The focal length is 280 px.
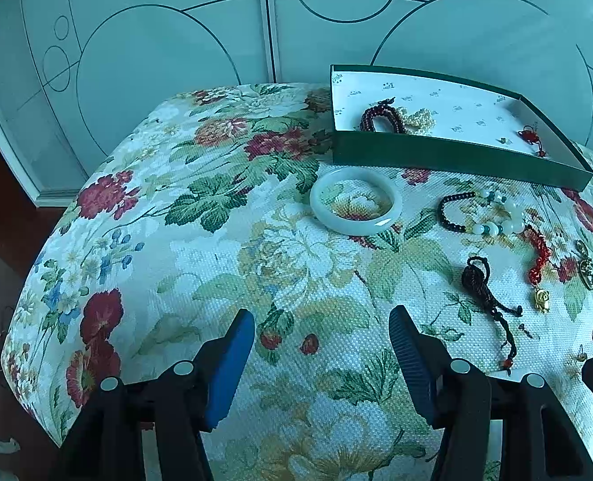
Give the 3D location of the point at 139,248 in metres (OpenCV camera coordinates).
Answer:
(-0.131, 0.006, 0.201)

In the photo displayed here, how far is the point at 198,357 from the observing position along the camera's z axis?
0.08 metres

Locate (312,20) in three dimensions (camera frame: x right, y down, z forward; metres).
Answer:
(0.015, -0.340, 0.322)

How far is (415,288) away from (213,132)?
0.28 meters

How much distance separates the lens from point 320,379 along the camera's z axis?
0.13 meters

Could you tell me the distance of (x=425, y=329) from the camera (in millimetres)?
141

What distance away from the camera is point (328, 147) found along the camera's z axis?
0.834 ft

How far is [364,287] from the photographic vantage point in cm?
16.2

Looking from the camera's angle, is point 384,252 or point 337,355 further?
point 384,252

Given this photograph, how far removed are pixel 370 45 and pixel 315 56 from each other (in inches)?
3.54

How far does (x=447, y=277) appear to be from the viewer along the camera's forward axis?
6.29 inches

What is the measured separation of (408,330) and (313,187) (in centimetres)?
13.9

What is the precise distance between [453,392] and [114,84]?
2.366 ft

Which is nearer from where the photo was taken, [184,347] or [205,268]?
[184,347]

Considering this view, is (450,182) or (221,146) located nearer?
(450,182)

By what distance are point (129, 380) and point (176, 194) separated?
165mm

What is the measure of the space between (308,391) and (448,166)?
218 mm

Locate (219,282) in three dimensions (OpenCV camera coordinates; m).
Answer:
(-0.051, 0.027, 0.174)

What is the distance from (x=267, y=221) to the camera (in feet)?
0.66

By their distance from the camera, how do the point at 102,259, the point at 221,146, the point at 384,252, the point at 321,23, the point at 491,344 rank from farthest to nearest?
the point at 321,23 → the point at 221,146 → the point at 102,259 → the point at 384,252 → the point at 491,344

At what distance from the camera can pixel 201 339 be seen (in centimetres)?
15.1

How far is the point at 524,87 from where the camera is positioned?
288mm

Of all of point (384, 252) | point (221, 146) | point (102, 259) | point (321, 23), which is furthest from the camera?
point (321, 23)
